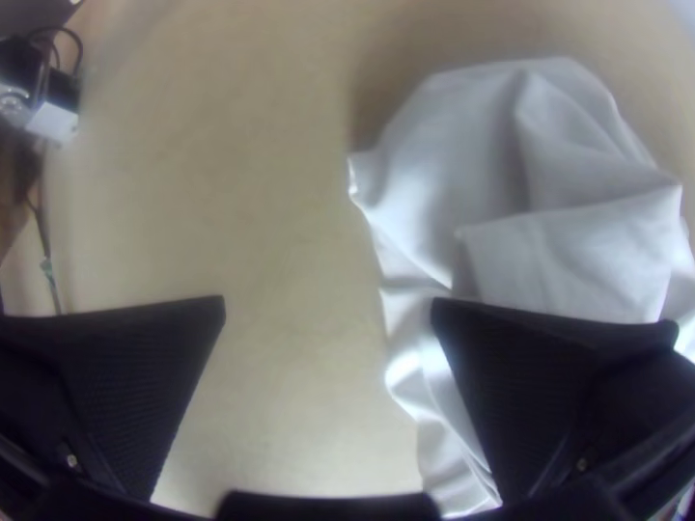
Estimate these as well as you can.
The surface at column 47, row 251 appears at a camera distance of 28.7 centimeters.
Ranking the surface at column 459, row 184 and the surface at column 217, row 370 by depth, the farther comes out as the surface at column 217, row 370.
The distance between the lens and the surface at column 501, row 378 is 7.0 centimeters.
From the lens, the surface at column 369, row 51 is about 19.9 centimeters away.
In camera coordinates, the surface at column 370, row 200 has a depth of 15.7 centimeters.
